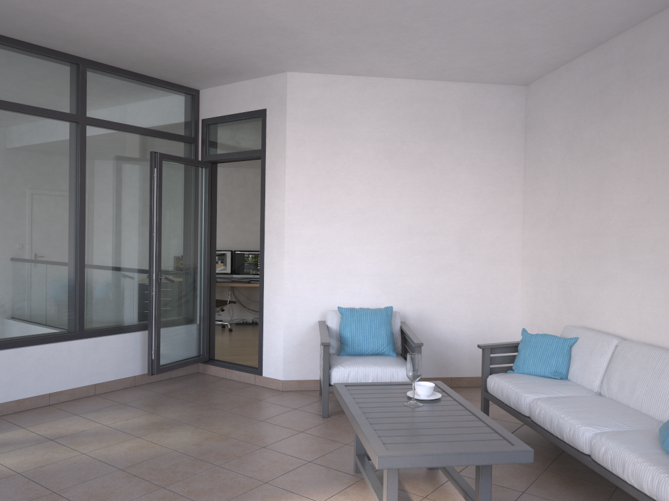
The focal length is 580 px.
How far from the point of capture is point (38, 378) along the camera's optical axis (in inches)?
183

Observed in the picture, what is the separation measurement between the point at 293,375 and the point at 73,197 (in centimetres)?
246

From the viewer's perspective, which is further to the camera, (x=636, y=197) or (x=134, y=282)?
(x=134, y=282)

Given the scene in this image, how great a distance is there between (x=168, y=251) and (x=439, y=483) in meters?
3.26

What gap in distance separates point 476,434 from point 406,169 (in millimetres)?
3100

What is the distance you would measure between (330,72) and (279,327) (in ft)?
7.75

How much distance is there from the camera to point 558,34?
4.19 metres

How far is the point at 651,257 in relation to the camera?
3.80 m

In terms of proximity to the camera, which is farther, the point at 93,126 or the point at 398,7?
the point at 93,126

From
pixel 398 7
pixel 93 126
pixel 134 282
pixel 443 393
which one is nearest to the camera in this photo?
pixel 443 393

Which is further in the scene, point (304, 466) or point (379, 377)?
point (379, 377)

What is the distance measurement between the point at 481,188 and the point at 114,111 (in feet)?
11.3

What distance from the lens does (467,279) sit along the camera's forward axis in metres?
5.51

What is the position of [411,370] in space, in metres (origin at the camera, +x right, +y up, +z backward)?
(0.43, -0.67, -3.22)

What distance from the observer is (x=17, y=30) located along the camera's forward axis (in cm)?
428

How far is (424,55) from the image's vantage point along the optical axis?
15.5 feet

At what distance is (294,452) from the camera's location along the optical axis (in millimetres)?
3769

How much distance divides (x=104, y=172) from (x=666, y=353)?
4532 mm

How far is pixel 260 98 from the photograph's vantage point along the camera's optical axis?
5.43m

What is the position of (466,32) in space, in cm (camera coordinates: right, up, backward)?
(95, 157, -418)

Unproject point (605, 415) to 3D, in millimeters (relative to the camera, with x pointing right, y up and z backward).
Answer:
(1546, -940, -3300)

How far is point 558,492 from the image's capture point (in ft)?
10.6

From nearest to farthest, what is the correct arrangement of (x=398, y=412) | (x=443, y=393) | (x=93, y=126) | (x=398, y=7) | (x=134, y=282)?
1. (x=398, y=412)
2. (x=443, y=393)
3. (x=398, y=7)
4. (x=93, y=126)
5. (x=134, y=282)
